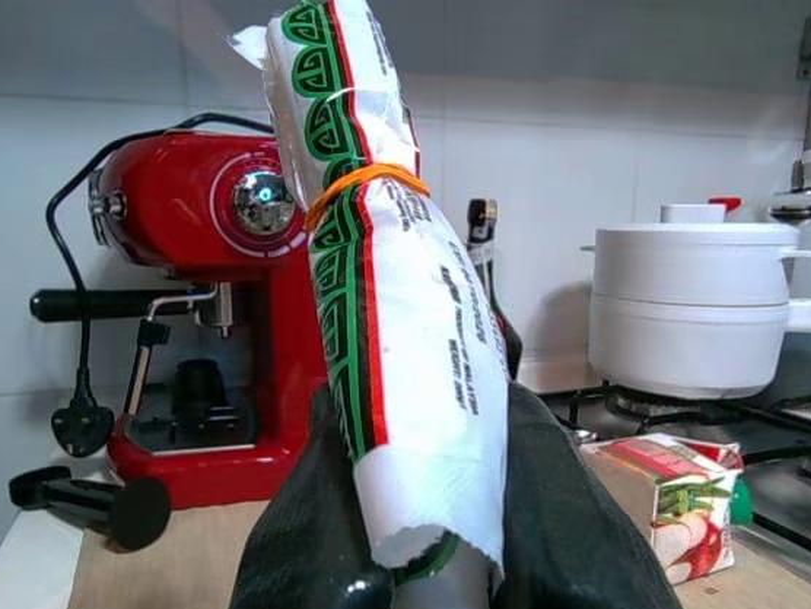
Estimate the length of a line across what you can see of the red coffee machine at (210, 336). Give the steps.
Actual size ~ 26.5 cm
Opposite edges: (195, 132), (223, 503)
Size in the image = sqrt((223 - 195)**2 + (503 - 132)**2) = 372 px
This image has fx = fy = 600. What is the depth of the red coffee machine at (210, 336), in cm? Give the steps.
Distance from the camera = focal length * actual size / size in the image = 600 * 26.5 / 372 = 42.7 cm
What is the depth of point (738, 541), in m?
0.390
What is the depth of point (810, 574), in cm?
35.1
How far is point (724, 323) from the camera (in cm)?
53.9
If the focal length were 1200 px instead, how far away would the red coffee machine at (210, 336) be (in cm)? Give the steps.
Distance from the camera = focal length * actual size / size in the image = 1200 * 26.5 / 372 = 85.5 cm
